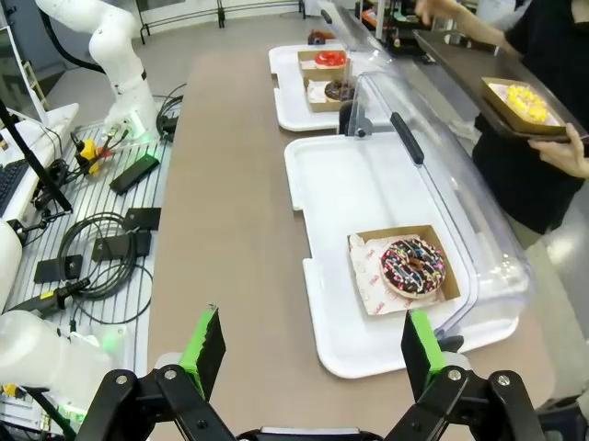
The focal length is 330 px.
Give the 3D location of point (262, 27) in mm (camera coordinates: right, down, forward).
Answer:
(-367, -2272, 3307)

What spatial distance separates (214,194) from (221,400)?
1.192 ft

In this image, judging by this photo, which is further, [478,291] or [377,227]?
[377,227]

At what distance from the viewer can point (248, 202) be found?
1.928ft

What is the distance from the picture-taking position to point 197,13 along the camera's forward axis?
135.15 inches

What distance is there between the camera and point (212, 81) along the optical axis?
34.63 inches

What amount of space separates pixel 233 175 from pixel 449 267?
0.42 metres

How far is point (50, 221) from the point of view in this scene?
0.71 metres

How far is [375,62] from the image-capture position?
22.03 inches

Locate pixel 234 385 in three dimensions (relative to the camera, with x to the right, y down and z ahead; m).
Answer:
(-0.079, 0.206, 0.399)

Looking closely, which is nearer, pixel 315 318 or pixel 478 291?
pixel 478 291

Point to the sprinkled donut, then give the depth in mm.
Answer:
(414, 265), 457 mm

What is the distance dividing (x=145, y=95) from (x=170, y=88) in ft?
6.11

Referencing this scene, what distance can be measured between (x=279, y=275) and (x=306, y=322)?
0.281 feet

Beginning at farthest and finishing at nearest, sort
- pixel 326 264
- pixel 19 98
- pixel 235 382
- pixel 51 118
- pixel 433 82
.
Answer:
1. pixel 433 82
2. pixel 51 118
3. pixel 19 98
4. pixel 326 264
5. pixel 235 382

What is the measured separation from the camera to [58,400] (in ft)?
1.29

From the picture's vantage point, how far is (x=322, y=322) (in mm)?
426

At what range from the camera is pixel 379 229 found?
1.626 feet
